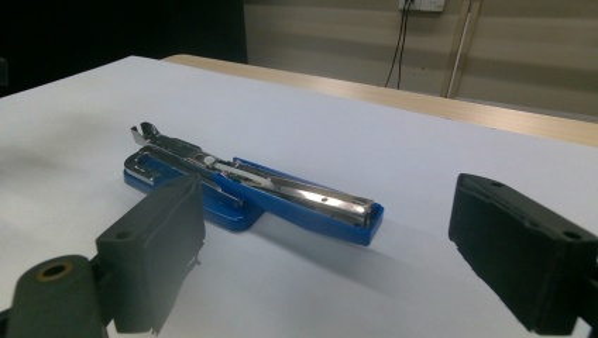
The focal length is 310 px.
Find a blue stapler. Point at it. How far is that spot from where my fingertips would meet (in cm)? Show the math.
Where the fingertips would meet: at (322, 192), depth: about 11.2 cm
Blue stapler: at (247, 189), depth: about 19.7 cm
Forward = object depth - fingertip depth = 19.7 - 11.2 = 8.5 cm
Right of the fingertips: about -4.1 cm
Down from the fingertips: about 0.5 cm
Straight-line distance = sqrt(forward^2 + right^2 + down^2) = sqrt(8.5^2 + (-4.1)^2 + 0.5^2) = 9.5 cm
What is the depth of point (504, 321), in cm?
15.0
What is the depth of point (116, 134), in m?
0.325
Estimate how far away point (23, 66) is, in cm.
71.9
